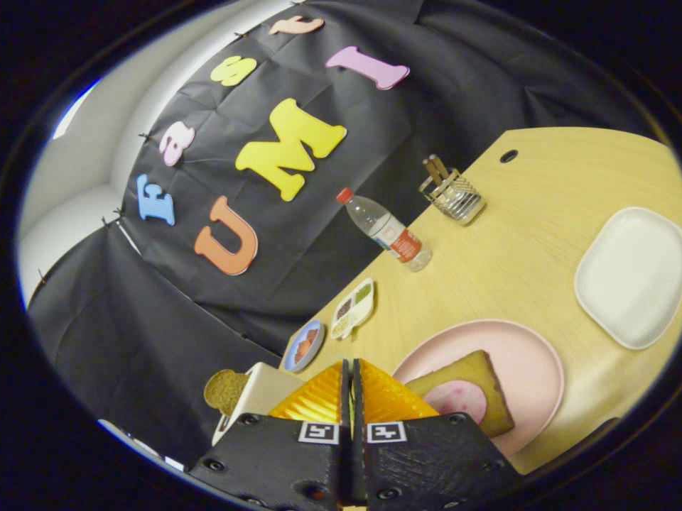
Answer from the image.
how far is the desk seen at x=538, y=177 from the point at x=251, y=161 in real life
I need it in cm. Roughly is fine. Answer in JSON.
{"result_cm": 89}
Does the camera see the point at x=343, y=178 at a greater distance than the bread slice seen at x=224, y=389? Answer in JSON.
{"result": true}
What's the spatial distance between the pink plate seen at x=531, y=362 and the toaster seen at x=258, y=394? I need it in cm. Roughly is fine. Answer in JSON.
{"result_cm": 32}
